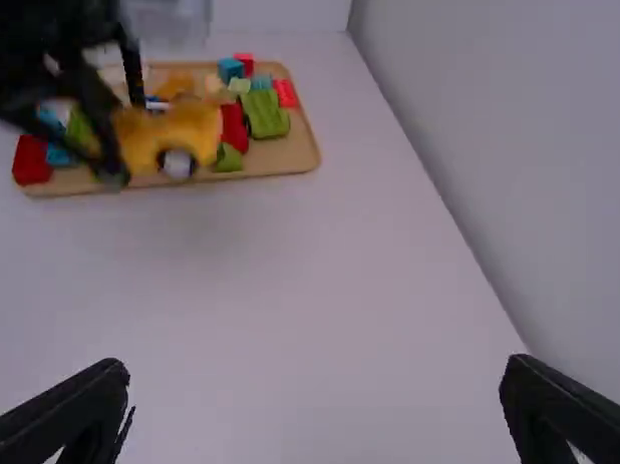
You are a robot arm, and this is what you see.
For this image, determine the depth of the spot at pixel (584, 44).
A. 13.7 inches
B. 2.6 inches
C. 7.9 inches
D. 4.6 inches
=> A
Is the spot at pixel (191, 242) or is the spot at pixel (563, 203) the farther one from the camera?
A. the spot at pixel (563, 203)
B. the spot at pixel (191, 242)
=> B
what's the real distance the spot at pixel (548, 193) to the spot at pixel (95, 275)
A. 48.4 inches
B. 18.9 inches
C. 30.2 inches
D. 11.8 inches
=> B
Could you check which is nearer to the camera, the spot at pixel (166, 178) or the spot at pixel (548, 193)?
A. the spot at pixel (548, 193)
B. the spot at pixel (166, 178)
=> A
need distance the spot at pixel (563, 203) to the spot at pixel (324, 314)
A. 10.5 inches
B. 17.4 inches
C. 28.9 inches
=> A
What's the range from the camera to the spot at pixel (324, 314)?
A. 8.5 inches
B. 16.4 inches
C. 4.4 inches
=> B
